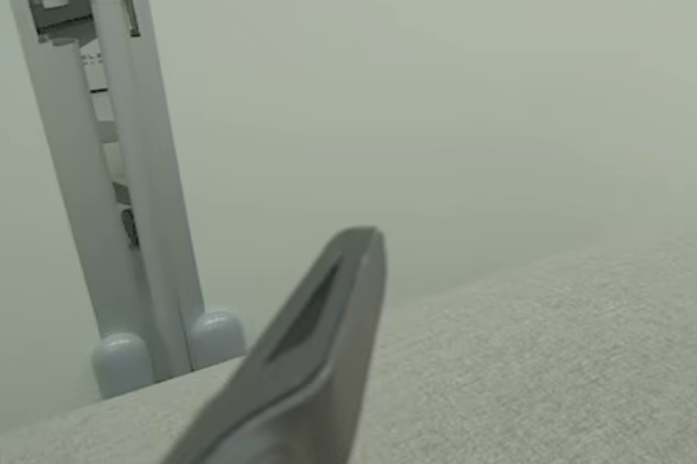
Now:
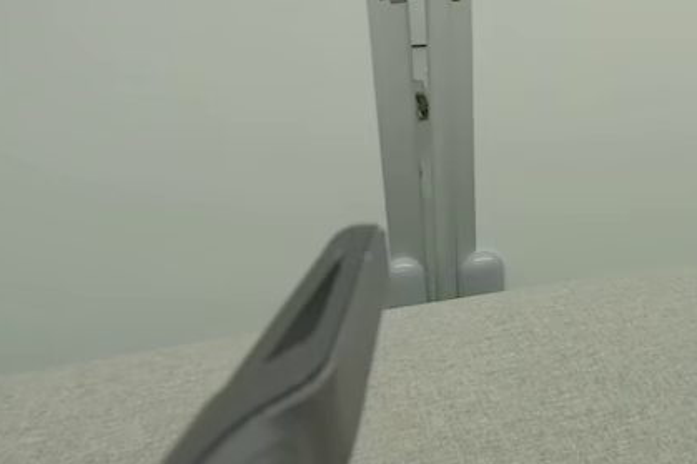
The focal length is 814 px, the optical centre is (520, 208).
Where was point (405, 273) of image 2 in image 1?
[122, 350]
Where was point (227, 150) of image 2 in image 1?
out of view
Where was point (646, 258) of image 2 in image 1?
[402, 290]
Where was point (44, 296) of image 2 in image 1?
out of view
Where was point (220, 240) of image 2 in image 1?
out of view
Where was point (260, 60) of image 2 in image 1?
out of view
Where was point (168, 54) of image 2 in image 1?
out of view
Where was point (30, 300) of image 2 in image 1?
out of view
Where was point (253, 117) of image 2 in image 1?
out of view
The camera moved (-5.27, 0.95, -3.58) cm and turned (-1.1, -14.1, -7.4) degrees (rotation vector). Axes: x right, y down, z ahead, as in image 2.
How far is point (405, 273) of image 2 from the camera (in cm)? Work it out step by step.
Match in image 1: (122, 350)
Lens distortion: small
Without the rotation = (122, 350) rotated by (1.1, 14.1, 7.4) degrees = (336, 287)
Shift in x = 336 - 405 = -69 px
Pixels from centre = 336 - 520 = -184 px
Depth = (focal length * move right - pixels from centre * move ahead) / shift = (814 * (-5.27) - (-184) * (-3.58)) / (-69) = (-4289.78 - 658.72) / (-69) = -4948.5 / (-69) = 71.7 cm
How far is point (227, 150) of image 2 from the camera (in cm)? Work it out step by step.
Match in image 1: out of view, so can't triangulate
Depth ≈ 63.6 cm
